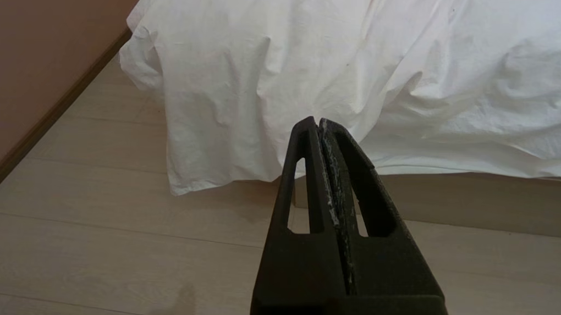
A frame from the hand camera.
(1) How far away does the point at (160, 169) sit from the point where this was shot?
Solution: approx. 1043 mm
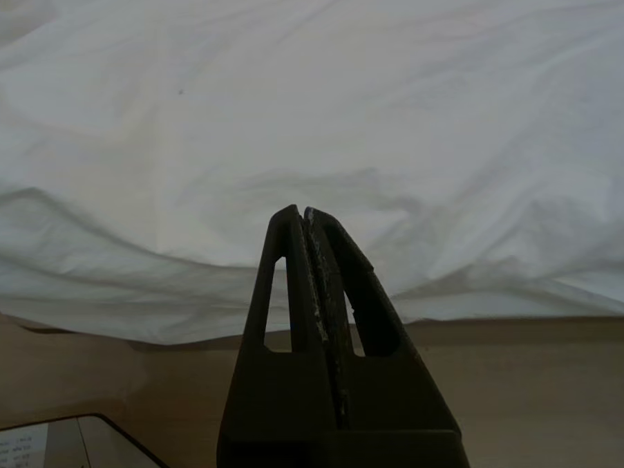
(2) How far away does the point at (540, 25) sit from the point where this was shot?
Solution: approx. 375 mm
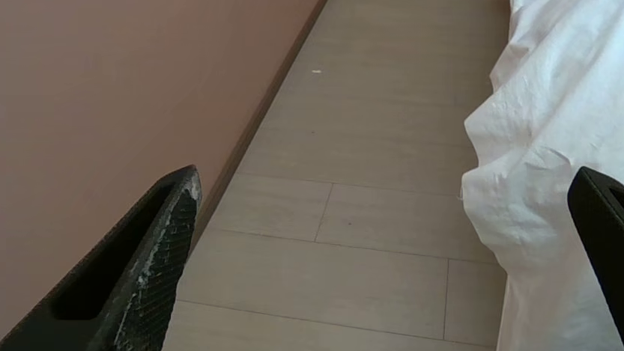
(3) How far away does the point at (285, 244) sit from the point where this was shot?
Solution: approx. 1040 mm
